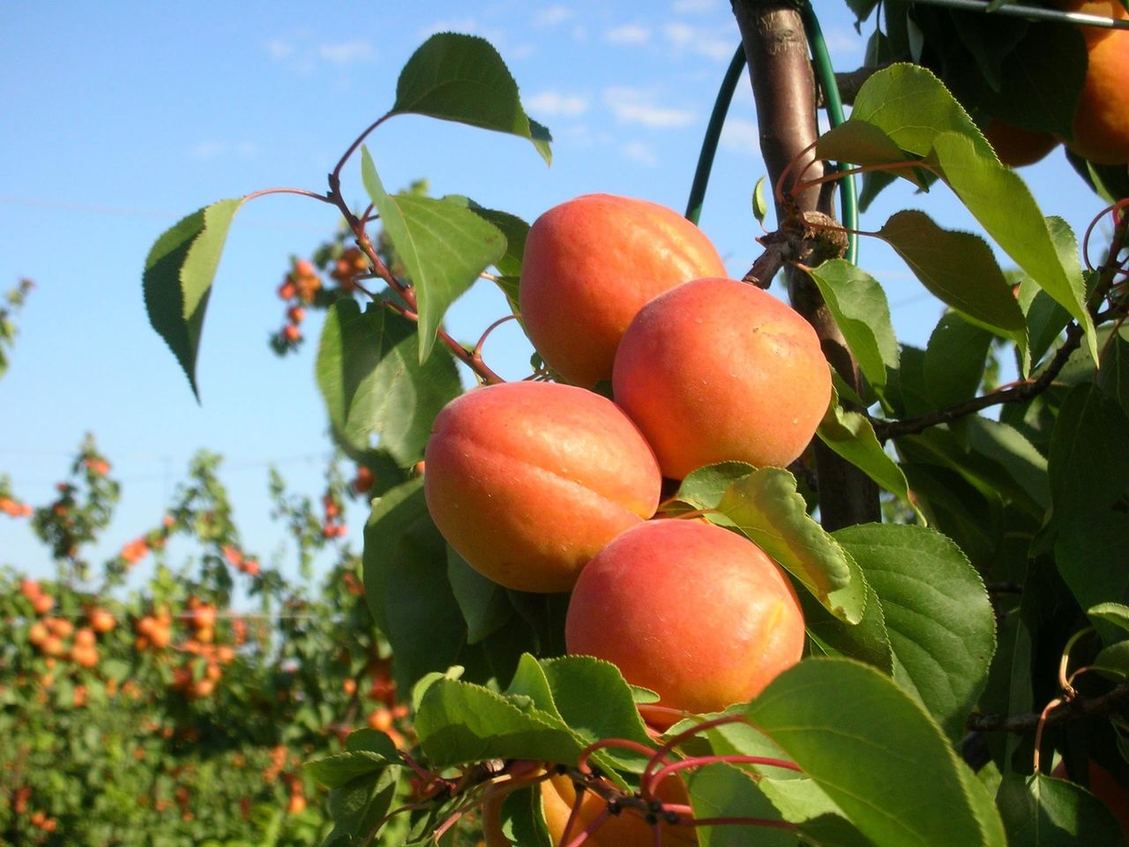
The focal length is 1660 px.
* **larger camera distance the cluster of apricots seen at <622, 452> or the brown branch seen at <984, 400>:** The brown branch
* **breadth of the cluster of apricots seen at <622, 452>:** 0.08 m
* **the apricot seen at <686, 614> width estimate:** 0.05 m
